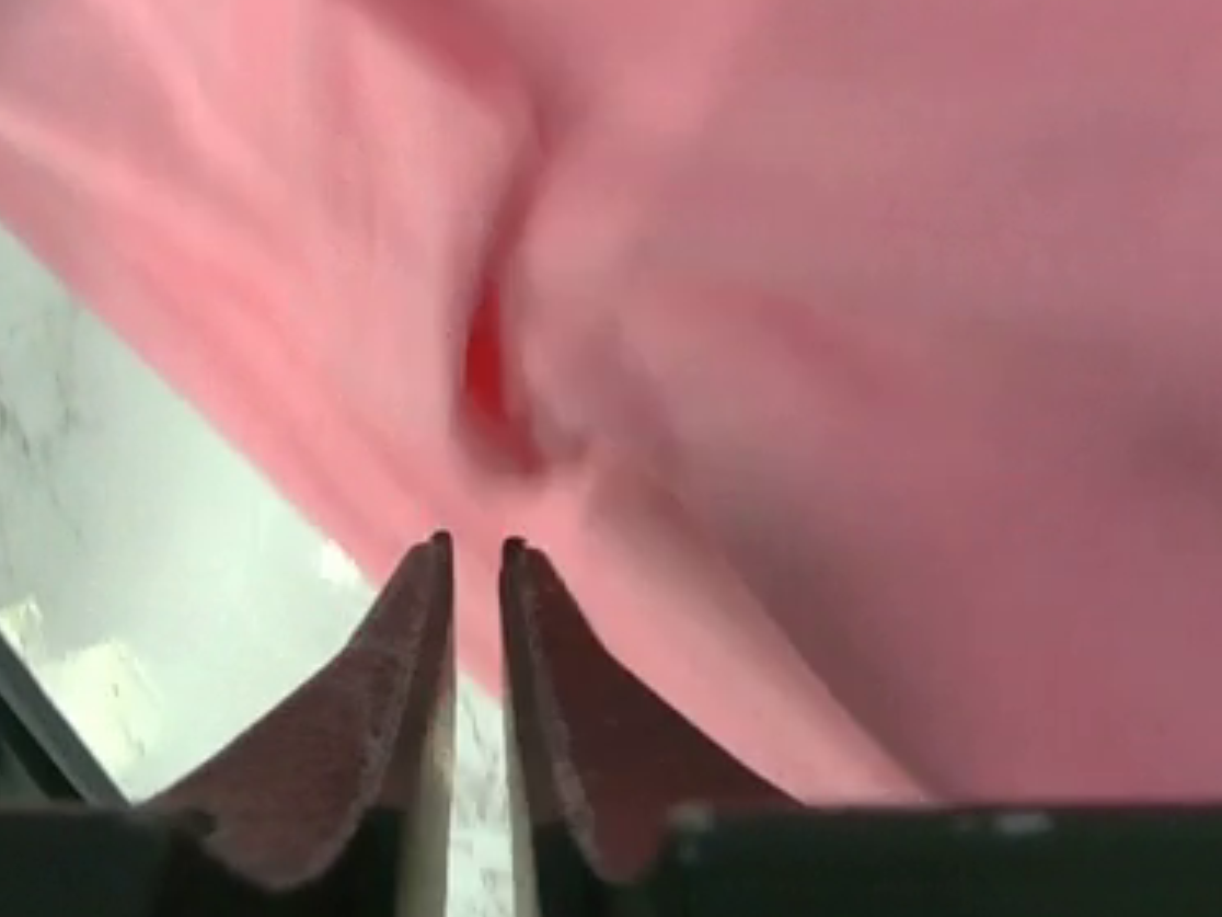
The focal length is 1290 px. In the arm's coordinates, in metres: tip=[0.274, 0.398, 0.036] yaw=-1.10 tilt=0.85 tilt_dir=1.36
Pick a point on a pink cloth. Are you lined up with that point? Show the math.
Pink cloth: pixel (845, 123)
Where the gripper would land if it went straight down: (580, 519)
Gap right in the picture: about 0.033 m
Gap up in the picture: about 0.055 m
Picture right, in the arm's axes = (cos(yaw), sin(yaw)) = (cos(-1.10), sin(-1.10)) = (0.454, -0.891)
Picture up, in the arm's axes = (-sin(yaw), cos(yaw)) = (0.891, 0.454)
Move = gap right * picture right + gap up * picture up = 0.033 * (0.454, -0.891) + 0.055 * (0.891, 0.454) = (0.064, -0.004) m
Goal = tip + move = (0.274, 0.398) + (0.064, -0.004) = (0.338, 0.394) m
Length of the move = sqrt(0.064^2 + (-0.004)^2) = 0.064 m
Lined up (within 0.02 m)? 0.064 >= 0.02, so no
